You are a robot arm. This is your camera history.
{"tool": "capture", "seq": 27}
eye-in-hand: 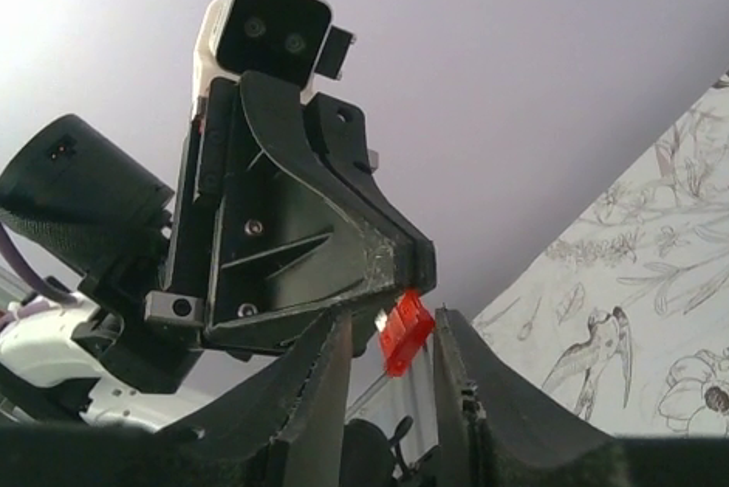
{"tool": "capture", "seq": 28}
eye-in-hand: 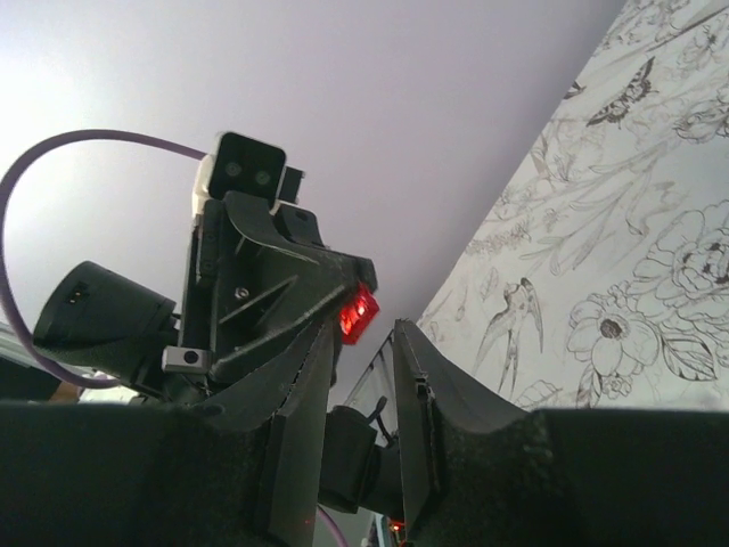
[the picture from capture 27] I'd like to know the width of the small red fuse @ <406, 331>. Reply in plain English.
Side to side, the width of the small red fuse @ <406, 331> is about 0.017m.
